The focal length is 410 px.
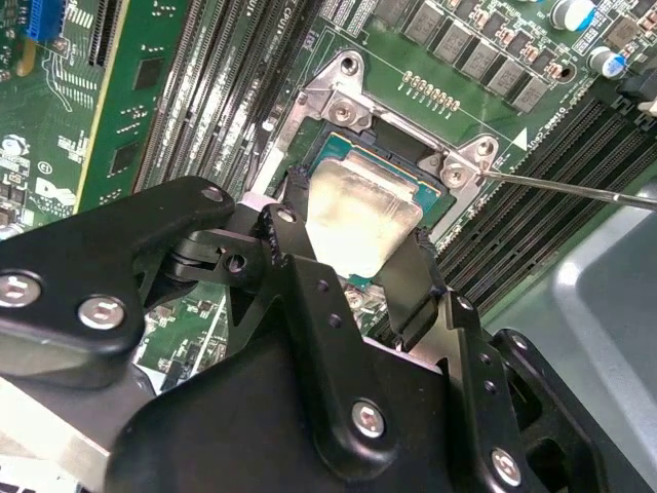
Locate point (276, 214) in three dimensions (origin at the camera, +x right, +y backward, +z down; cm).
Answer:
(-1.4, -11.2, -0.8)

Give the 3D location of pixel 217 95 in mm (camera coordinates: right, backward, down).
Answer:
(-36, -134, -49)

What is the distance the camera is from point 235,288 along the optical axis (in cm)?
10.7

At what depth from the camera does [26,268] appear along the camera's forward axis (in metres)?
0.060

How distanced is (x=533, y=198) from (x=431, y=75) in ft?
0.205

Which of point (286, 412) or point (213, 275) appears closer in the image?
point (286, 412)

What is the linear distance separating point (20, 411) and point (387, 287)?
11.6 centimetres

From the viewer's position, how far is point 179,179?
0.104m

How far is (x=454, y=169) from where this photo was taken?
0.142 metres

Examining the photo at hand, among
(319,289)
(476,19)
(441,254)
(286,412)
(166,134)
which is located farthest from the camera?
(441,254)

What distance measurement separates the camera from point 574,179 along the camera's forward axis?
0.488 feet

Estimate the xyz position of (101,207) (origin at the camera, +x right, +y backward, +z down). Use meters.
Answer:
(-0.045, -0.080, -0.007)

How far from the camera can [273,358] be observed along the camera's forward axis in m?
0.072

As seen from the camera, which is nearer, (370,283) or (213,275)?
(213,275)

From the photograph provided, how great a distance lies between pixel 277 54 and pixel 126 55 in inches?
1.77

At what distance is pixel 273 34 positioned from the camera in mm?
123

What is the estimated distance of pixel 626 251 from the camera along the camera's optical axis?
0.154 m

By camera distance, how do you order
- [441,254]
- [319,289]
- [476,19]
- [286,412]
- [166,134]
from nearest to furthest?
1. [286,412]
2. [319,289]
3. [476,19]
4. [166,134]
5. [441,254]

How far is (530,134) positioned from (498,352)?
0.268 ft

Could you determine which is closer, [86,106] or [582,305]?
[86,106]

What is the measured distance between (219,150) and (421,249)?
0.080m

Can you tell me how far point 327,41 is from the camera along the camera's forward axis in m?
0.125

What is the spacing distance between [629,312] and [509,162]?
0.222 feet
